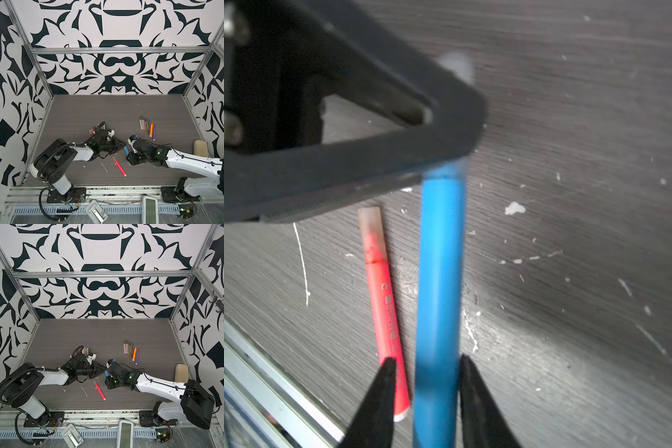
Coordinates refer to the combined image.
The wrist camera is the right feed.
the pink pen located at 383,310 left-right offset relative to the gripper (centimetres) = 3 to the left
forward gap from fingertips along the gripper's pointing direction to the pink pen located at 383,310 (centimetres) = 6
